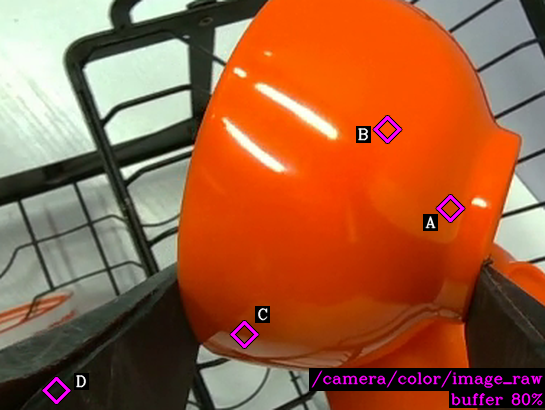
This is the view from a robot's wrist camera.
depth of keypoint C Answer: 127 mm
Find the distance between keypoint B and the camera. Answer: 112 mm
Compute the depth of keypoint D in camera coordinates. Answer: 81 mm
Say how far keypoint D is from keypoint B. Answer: 73 mm
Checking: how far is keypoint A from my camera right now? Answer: 117 mm
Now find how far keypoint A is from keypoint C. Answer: 53 mm
